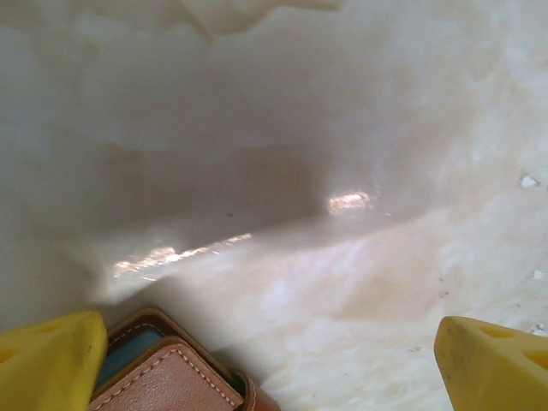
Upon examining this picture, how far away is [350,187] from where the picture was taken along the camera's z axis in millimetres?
110

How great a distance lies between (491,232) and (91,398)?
153mm

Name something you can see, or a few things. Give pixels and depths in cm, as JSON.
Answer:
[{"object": "wallet", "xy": [175, 376], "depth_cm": 9.6}]

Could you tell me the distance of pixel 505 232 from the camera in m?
0.140

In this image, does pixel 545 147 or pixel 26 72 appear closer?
pixel 26 72

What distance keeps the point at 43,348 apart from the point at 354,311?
0.335ft

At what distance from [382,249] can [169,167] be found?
3.16 inches

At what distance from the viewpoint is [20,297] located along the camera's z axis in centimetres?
9.2

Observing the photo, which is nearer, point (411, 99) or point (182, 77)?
point (182, 77)

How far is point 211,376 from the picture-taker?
10.1 cm

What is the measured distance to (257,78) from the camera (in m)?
0.089

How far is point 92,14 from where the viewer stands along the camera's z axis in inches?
2.90

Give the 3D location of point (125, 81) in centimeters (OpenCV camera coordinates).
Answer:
(-3.4, -3.0, 8.0)

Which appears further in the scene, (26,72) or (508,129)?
(508,129)

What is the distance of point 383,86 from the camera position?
3.93 inches

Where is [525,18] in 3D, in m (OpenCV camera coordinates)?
(0.081, -0.060, 0.105)

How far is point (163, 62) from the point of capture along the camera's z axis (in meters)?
0.081

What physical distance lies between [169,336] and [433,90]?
110 millimetres
